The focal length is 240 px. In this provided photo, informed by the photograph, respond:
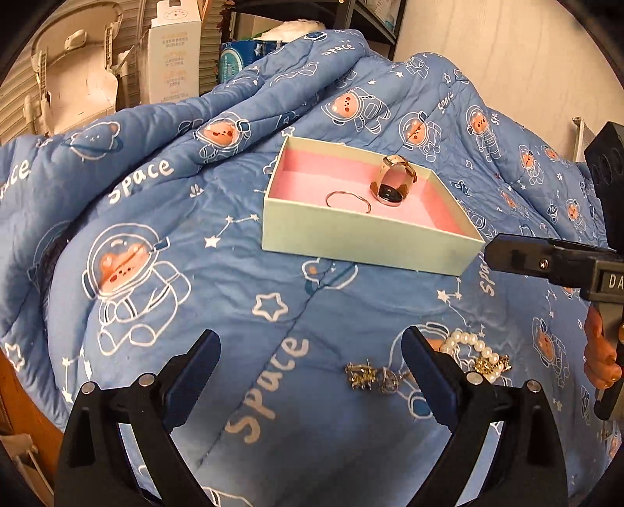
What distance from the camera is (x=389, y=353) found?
0.480 feet

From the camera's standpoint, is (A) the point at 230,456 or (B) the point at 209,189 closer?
(A) the point at 230,456

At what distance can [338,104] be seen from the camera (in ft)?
1.017

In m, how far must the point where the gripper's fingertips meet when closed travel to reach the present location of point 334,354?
0.029

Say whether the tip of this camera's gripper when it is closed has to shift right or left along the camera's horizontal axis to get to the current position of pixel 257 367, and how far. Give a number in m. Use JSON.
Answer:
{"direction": "left", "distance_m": 0.030}

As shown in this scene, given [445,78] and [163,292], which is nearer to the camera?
[163,292]

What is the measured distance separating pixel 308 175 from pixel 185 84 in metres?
0.385

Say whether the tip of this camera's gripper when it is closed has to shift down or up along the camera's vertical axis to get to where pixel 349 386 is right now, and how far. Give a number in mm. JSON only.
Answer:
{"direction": "down", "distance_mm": 39}

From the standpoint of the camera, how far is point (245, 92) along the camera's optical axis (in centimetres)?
30.3

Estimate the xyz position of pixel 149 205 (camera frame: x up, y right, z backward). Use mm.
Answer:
(51, -144, -173)

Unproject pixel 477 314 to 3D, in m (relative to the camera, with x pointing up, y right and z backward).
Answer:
(-0.049, 0.156, -0.183)

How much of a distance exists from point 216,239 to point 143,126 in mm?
154

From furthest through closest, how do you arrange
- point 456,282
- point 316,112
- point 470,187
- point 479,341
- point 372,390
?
1. point 470,187
2. point 316,112
3. point 456,282
4. point 479,341
5. point 372,390

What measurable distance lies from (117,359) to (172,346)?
0.041 metres

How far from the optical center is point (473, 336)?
15.8cm

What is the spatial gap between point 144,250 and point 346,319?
0.528ft

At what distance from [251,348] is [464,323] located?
174 millimetres

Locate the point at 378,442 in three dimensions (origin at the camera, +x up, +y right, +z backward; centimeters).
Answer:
(-10.1, 3.8, -10.3)

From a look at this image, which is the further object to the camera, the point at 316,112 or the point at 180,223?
the point at 316,112

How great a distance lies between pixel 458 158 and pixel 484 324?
0.381 metres

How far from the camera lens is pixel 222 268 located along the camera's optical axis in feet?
0.540

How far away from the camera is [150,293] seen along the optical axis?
0.434 feet

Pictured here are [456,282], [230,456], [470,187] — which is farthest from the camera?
[470,187]

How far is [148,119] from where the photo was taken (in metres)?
0.171

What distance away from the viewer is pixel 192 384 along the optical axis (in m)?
0.074

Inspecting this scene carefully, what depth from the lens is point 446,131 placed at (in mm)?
372

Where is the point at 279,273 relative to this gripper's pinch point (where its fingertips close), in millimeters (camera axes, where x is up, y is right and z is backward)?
(26, -23, -45)
